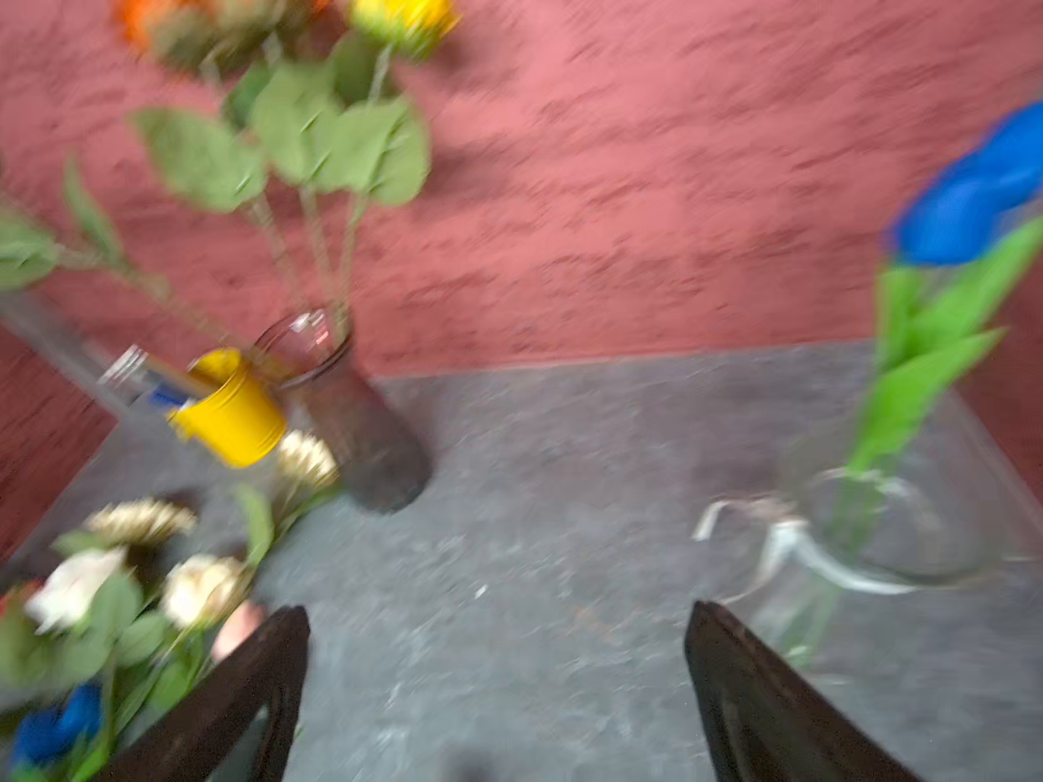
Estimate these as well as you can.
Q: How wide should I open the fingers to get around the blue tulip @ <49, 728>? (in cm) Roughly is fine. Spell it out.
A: Four centimetres
